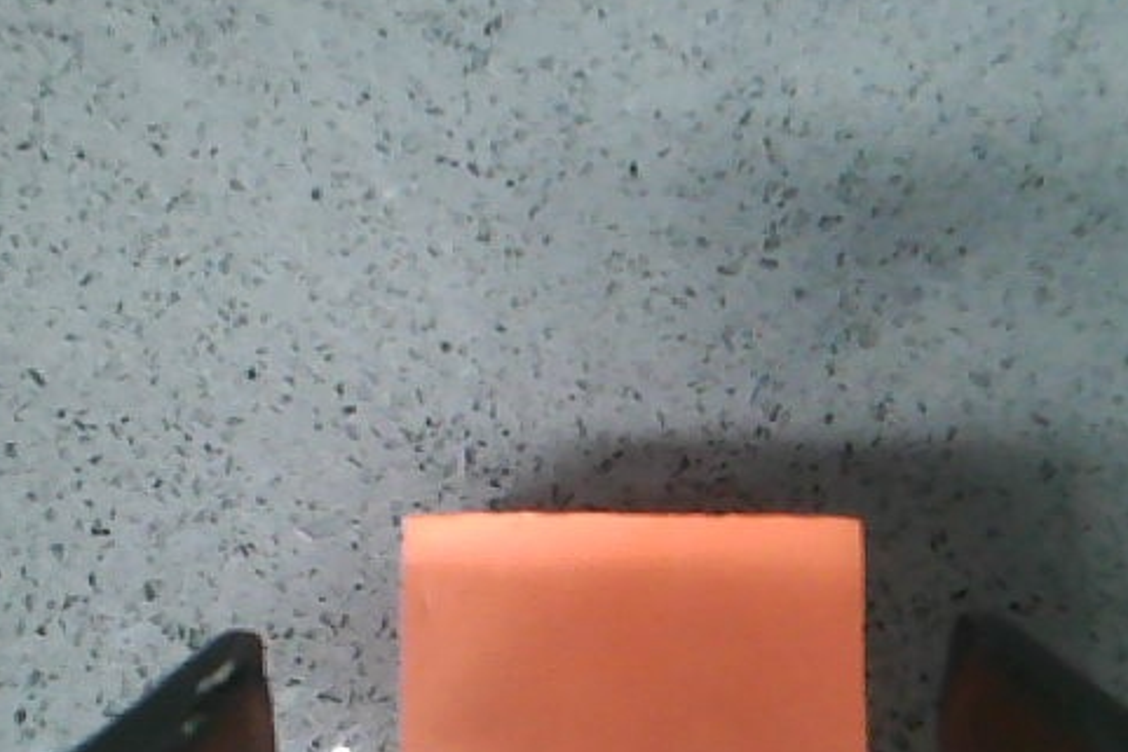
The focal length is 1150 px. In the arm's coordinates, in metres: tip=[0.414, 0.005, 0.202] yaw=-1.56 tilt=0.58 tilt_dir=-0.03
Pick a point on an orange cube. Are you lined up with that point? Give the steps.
Orange cube: at (634, 746)
Spot straight below the gripper: (626, 701)
Gap right in the picture ≈ 0.001 m
Gap up in the picture ≈ -0.005 m
Picture right, in the arm's axes = (cos(yaw), sin(yaw)) = (cos(-1.56), sin(-1.56)) = (0.011, -1.000)
Picture up, in the arm's axes = (-sin(yaw), cos(yaw)) = (1.000, 0.011)
Move = gap right × picture right + gap up × picture up = 0.001 × (0.011, -1.000) + (-0.005) × (1.000, 0.011) = (-0.005, -0.001) m
Target = tip + move = (0.414, 0.005) + (-0.005, -0.001) = (0.409, 0.004) m
Distance to move = √((-0.005)² + (-0.001)²) = 0.005 m
Lined up (within 0.02 m)? 0.005 < 0.02, so yes
